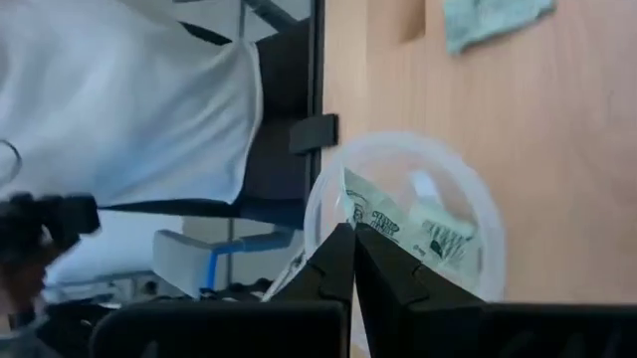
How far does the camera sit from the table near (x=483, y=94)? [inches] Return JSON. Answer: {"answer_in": 7.0}
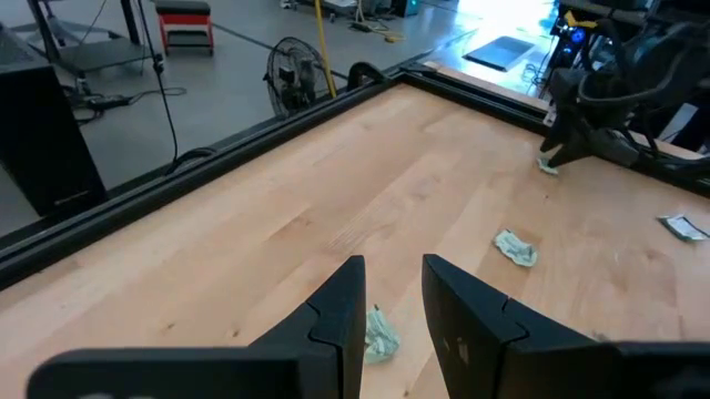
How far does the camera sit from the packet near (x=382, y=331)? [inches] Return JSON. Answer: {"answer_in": 11.7}
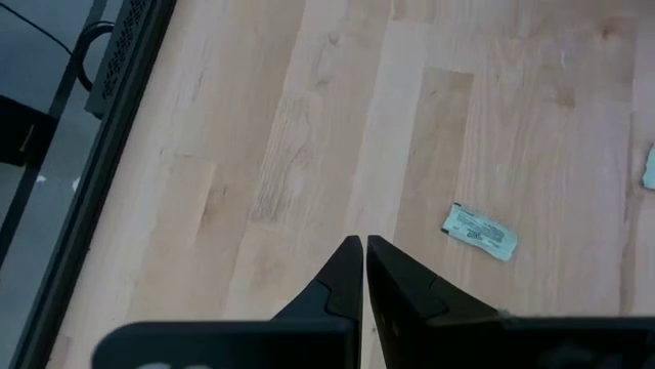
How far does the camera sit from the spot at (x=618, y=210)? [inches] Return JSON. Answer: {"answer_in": 11.0}
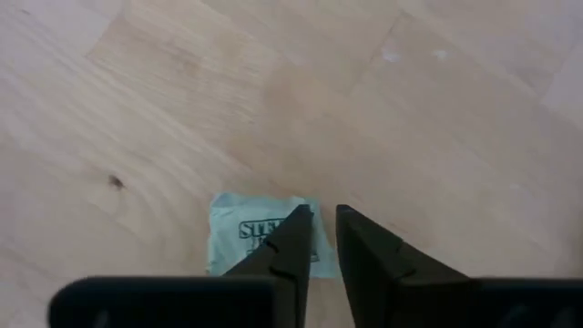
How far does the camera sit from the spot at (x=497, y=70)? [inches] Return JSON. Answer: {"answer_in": 5.2}
